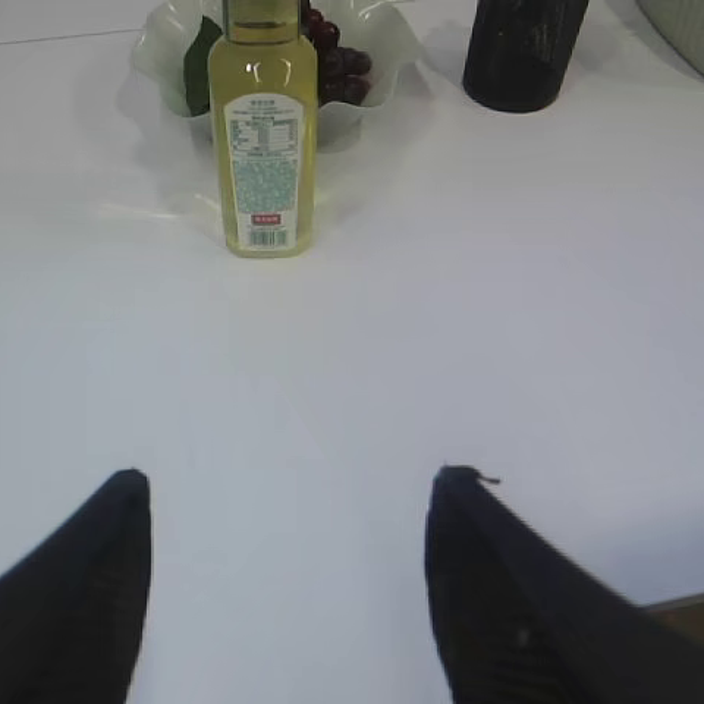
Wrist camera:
The three-part move needed to put the fingertips on the yellow oil bottle is 0.8 cm left, 2.1 cm up and 32.4 cm forward.
